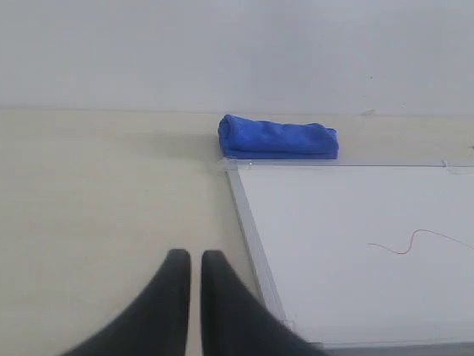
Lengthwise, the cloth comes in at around 16.3 centimetres.
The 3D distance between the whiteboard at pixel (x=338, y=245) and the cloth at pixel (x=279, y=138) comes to 18.5 centimetres.
